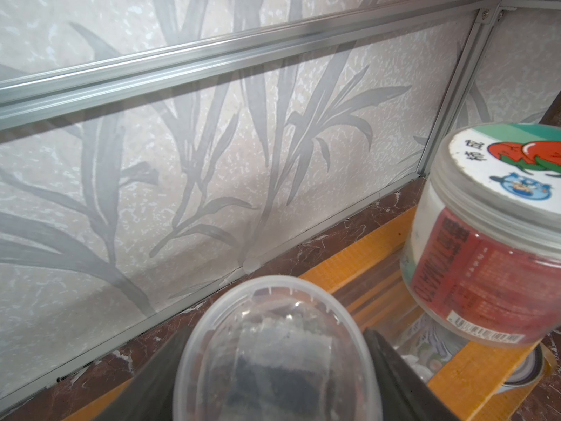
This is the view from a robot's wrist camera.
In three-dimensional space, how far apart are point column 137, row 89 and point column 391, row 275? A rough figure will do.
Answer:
The distance is about 11 inches.
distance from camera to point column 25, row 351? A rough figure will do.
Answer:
Somewhere near 15 inches.
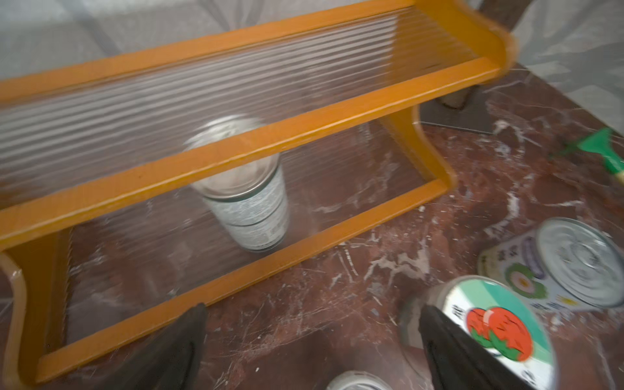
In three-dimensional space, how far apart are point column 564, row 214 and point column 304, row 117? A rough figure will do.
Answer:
The distance is about 16 inches.
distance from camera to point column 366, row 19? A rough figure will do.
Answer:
Somewhere near 9 inches.
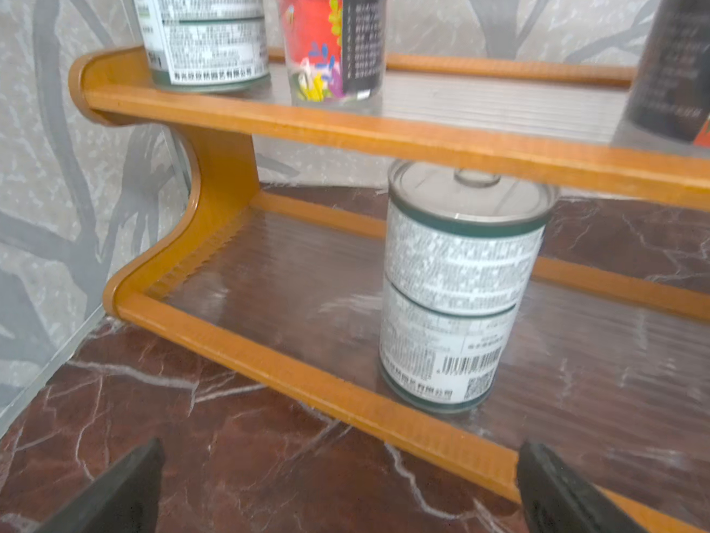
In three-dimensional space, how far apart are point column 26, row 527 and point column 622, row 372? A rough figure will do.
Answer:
The distance is about 14 inches.
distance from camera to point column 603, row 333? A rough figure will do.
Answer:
Somewhere near 11 inches.
